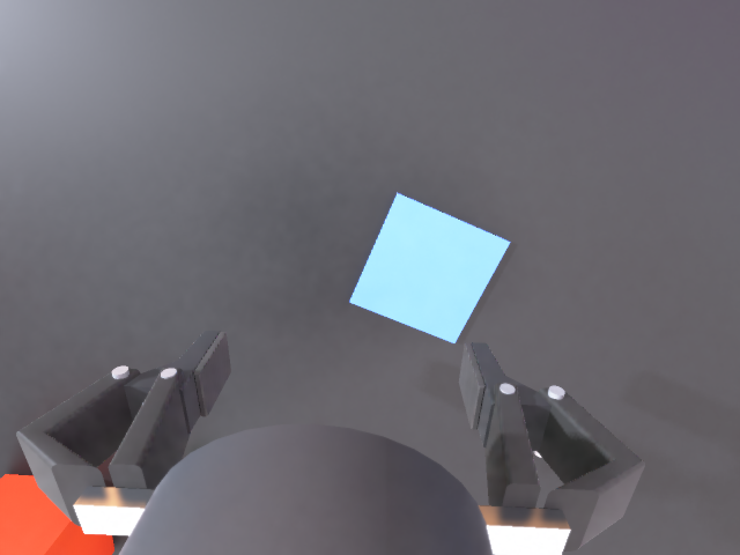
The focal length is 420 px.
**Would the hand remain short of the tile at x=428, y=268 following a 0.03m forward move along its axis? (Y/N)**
Y

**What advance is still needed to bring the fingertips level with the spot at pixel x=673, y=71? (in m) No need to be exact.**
About 0.06m

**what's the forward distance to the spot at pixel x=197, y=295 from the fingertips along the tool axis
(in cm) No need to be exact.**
About 5cm

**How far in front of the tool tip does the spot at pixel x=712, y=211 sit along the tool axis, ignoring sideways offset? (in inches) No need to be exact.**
About 2in

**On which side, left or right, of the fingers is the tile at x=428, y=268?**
Right

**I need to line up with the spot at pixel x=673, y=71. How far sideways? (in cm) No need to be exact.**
13cm right

